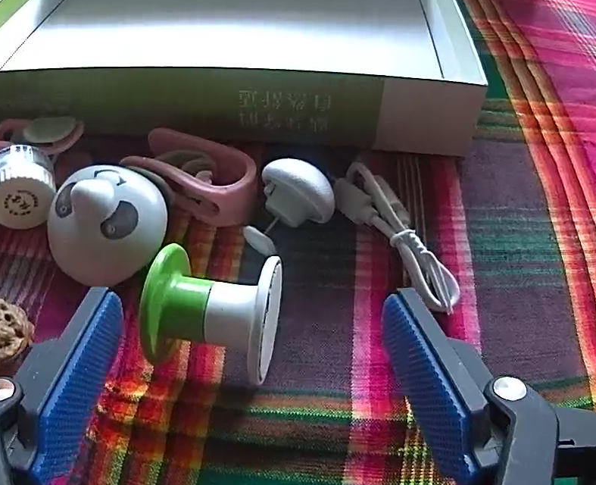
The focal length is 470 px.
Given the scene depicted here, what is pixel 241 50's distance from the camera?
0.212 meters

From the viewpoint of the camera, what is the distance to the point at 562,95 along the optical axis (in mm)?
200

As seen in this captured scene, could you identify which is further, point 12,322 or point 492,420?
point 12,322

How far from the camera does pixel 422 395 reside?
9.3 centimetres

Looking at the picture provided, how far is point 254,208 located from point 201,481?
0.090 m

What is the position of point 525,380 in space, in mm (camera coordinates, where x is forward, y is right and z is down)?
(125, 69, 43)

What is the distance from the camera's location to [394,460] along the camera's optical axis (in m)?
0.113

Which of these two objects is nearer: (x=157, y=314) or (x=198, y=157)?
(x=157, y=314)

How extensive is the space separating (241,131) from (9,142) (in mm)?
91

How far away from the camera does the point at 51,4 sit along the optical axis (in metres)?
0.242

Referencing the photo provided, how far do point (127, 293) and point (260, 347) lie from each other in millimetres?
53

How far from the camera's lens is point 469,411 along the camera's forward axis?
7.5 cm

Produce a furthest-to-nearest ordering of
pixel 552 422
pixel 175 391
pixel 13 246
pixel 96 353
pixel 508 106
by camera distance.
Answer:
pixel 508 106
pixel 13 246
pixel 175 391
pixel 96 353
pixel 552 422

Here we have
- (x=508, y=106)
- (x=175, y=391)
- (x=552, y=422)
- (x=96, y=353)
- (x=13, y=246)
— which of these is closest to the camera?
(x=552, y=422)

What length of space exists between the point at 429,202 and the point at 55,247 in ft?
0.427

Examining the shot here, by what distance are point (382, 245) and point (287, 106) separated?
0.189 ft

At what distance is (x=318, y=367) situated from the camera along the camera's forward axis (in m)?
0.130

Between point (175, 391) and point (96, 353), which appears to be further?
point (175, 391)

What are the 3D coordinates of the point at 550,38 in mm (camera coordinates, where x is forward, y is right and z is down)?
(232, 157, -115)

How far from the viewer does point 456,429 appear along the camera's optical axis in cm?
7.5

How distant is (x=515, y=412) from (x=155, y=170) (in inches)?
5.01

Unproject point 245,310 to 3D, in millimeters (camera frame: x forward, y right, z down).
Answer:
(113, -12, 17)

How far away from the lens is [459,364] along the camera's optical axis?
0.285 feet
